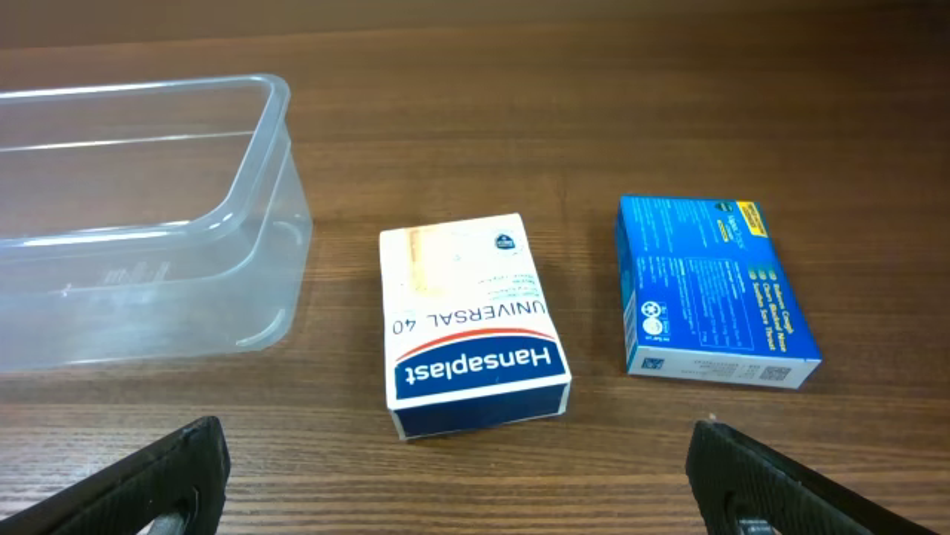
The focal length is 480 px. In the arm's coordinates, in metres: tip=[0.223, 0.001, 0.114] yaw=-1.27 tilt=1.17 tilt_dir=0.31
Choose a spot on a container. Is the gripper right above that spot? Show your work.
Container: pixel (120, 192)
Spot straight below the gripper: below the picture
Error right in the picture ≈ -0.273 m
Error up in the picture ≈ 0.249 m
Picture right, in the arm's axes = (cos(yaw), sin(yaw)) = (cos(-1.27), sin(-1.27)) = (0.296, -0.955)
Picture up, in the arm's axes = (-sin(yaw), cos(yaw)) = (0.955, 0.296)
Move = error right * picture right + error up * picture up = -0.273 * (0.296, -0.955) + 0.249 * (0.955, 0.296) = (0.157, 0.334) m
Goal = tip + move = (0.223, 0.001) + (0.157, 0.334) = (0.380, 0.335) m
Length of the move = sqrt(0.157^2 + 0.334^2) = 0.369 m
Lined up (within 0.02 m)? 0.369 >= 0.02, so no
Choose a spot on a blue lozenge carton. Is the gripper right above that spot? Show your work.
Blue lozenge carton: pixel (714, 320)
Spot straight below the gripper: below the picture
Error right in the picture ≈ 0.114 m
Error up in the picture ≈ 0.098 m
Picture right, in the arm's axes = (cos(yaw), sin(yaw)) = (cos(-1.27), sin(-1.27)) = (0.296, -0.955)
Picture up, in the arm's axes = (-sin(yaw), cos(yaw)) = (0.955, 0.296)
Move = error right * picture right + error up * picture up = 0.114 * (0.296, -0.955) + 0.098 * (0.955, 0.296) = (0.127, -0.080) m
Goal = tip + move = (0.223, 0.001) + (0.127, -0.080) = (0.350, -0.079) m
Length of the move = sqrt(0.127^2 + (-0.080)^2) = 0.150 m
Lined up (within 0.02 m)? 0.150 >= 0.02, so no
